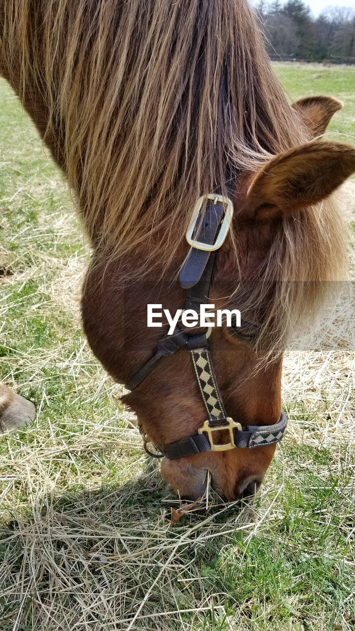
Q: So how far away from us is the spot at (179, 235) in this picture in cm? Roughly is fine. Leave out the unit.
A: 59
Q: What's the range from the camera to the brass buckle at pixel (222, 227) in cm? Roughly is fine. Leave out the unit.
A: 56
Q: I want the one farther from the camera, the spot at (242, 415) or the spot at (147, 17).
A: spot at (242, 415)
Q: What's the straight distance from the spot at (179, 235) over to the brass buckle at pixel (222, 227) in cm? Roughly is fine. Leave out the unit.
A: 5
